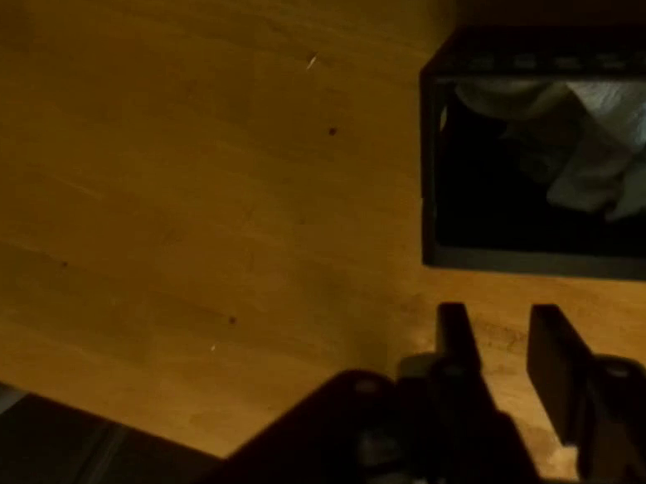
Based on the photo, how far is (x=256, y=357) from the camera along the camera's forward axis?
1.565 feet

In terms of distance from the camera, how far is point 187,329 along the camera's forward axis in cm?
48.5

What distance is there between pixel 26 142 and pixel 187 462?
2.559 ft

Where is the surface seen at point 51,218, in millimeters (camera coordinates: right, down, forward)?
(-198, -17, 474)

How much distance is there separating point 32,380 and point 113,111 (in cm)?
28.0

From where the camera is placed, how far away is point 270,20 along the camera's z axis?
0.36 m

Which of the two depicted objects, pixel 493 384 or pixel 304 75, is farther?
pixel 493 384

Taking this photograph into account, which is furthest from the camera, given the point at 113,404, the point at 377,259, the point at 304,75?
the point at 113,404

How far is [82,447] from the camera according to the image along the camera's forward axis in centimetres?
104.6

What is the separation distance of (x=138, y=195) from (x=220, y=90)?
10.4cm

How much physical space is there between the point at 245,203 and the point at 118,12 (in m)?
0.14

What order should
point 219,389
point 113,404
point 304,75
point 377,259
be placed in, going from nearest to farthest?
1. point 304,75
2. point 377,259
3. point 219,389
4. point 113,404

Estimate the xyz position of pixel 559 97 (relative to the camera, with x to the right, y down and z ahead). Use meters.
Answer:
(0.106, -0.065, 0.266)

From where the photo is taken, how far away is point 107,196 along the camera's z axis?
0.45 metres

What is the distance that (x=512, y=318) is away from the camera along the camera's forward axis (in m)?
0.40

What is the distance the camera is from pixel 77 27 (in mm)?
398

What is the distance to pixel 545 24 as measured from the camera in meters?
0.31

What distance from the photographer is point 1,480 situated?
103.0 centimetres

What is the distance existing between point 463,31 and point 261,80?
0.13 metres

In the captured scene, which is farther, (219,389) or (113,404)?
(113,404)

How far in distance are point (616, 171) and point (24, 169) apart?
15.65 inches

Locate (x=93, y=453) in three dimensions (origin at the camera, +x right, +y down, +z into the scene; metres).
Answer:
(-0.375, 0.350, 1.040)
